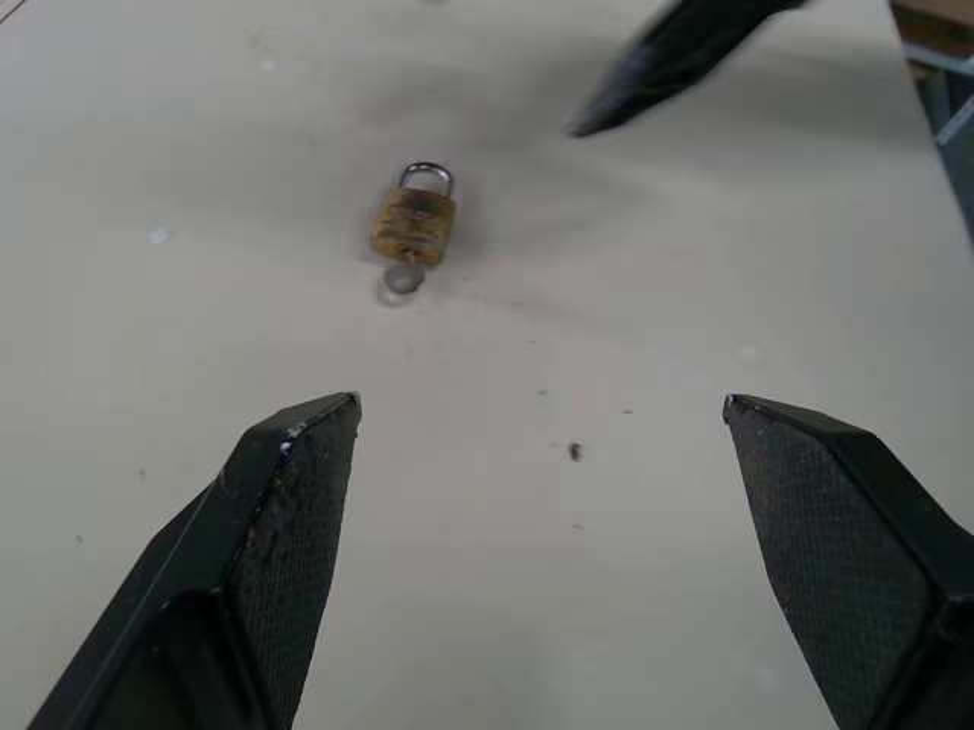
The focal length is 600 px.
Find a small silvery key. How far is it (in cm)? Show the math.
Pixel: (402, 279)
Opposite edges: (382, 279), (423, 279)
Apparent size = 423 − 382 = 41 px
Physical size ≈ 1.2 cm
Distance = focal length × physical size / apparent size = 600 × 1.2 / 41 = 17.6 cm
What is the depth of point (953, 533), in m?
0.06
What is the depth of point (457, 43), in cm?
23.4
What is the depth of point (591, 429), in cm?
16.1
